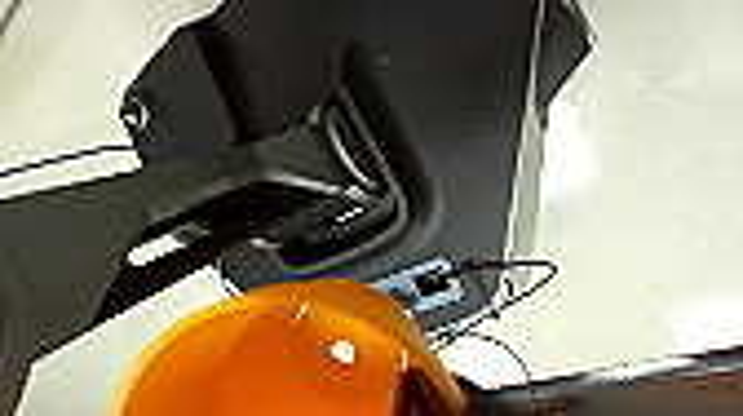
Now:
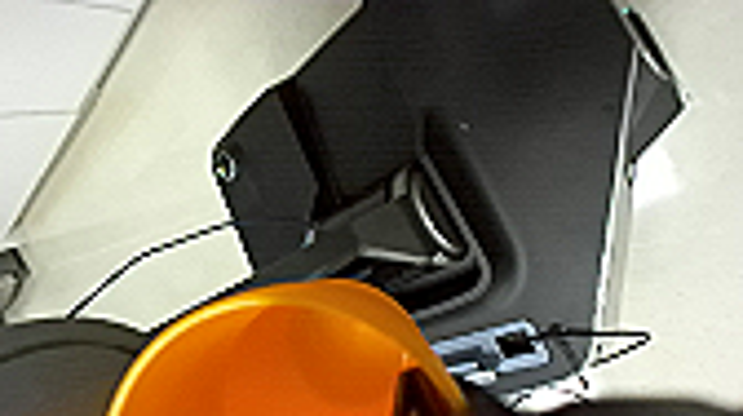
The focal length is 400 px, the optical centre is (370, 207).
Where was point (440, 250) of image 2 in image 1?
[356, 183]
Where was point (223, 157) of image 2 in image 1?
[134, 103]
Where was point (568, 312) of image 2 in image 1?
[481, 246]
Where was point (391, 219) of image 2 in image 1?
[302, 146]
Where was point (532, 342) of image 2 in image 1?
[449, 280]
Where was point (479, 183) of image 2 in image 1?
[398, 119]
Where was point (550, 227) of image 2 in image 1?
[465, 162]
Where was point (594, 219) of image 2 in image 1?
[505, 152]
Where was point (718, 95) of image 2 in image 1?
[625, 54]
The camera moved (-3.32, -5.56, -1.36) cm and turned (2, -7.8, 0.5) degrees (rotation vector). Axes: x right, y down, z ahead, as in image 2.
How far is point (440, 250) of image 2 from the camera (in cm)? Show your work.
In image 1: (356, 183)
Lens distortion: small
With the camera's turn undone = (356, 183) rotated by (-2, 7.8, -0.5) degrees = (410, 197)
Disparity in y = 197 - 250 = -53 px
Pixels from centre = 197 - 207 = -10 px
Depth = (focal length * move down - pixels from centre * move ahead) / disparity = (400 * (-5.56) - (-10) * (-1.36)) / (-53) = (-2224 - 13.6) / (-53) = -2237.6 / (-53) = 42.2 cm
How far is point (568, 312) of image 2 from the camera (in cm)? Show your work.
In image 1: (481, 246)
Lens distortion: small
With the camera's turn undone = (481, 246) rotated by (-2, 7.8, -0.5) degrees = (543, 261)
Disparity in y = 261 - 312 = -51 px
Pixels from centre = 261 - 207 = 54 px
Depth = (focal length * move down - pixels from centre * move ahead) / disparity = (400 * (-5.56) - 54 * (-1.36)) / (-51) = (-2224 - (-73.44)) / (-51) = -2150.56 / (-51) = 42.2 cm
